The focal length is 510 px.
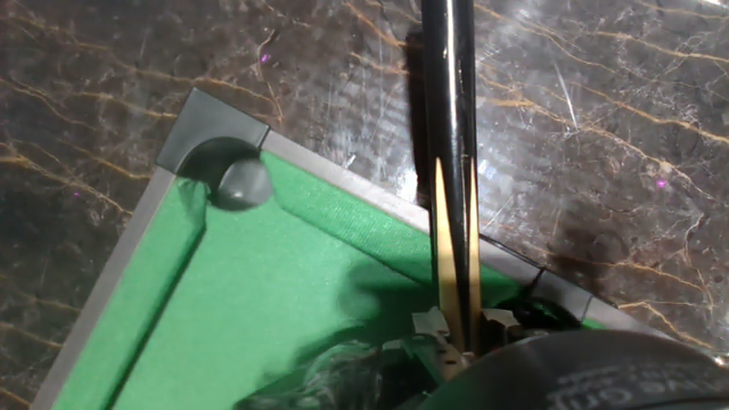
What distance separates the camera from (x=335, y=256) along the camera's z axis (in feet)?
0.773

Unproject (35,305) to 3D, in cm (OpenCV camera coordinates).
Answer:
(-19.8, 5.7, 30.4)

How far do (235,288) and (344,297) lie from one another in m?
0.051

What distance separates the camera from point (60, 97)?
0.306 metres

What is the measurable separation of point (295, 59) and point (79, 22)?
0.434 feet

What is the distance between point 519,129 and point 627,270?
0.317 feet

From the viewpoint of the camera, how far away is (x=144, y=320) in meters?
0.229

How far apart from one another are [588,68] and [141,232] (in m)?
0.244

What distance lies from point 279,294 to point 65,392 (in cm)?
10.1

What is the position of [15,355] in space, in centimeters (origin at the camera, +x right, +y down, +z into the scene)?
(-21.1, 8.7, 30.4)

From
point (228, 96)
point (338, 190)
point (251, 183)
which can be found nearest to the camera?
point (338, 190)

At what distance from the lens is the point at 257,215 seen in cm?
24.0

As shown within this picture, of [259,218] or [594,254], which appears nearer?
[259,218]

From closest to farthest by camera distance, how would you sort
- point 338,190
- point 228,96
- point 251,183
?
point 338,190
point 251,183
point 228,96

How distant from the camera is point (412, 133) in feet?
0.958

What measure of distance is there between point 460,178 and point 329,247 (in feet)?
0.277

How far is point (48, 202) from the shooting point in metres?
0.306

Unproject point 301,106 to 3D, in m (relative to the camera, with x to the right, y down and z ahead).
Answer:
(-0.041, -0.059, 0.297)

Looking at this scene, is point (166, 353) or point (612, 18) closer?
point (166, 353)

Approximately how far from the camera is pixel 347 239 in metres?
0.226

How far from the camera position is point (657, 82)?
0.929 ft

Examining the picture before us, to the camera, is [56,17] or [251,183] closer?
[251,183]

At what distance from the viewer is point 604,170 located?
0.285 meters
